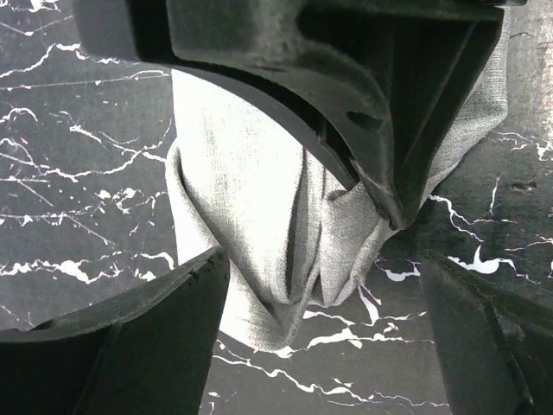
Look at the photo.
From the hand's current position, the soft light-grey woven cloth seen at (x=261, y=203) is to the left.
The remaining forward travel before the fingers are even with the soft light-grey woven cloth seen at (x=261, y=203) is 4 cm.
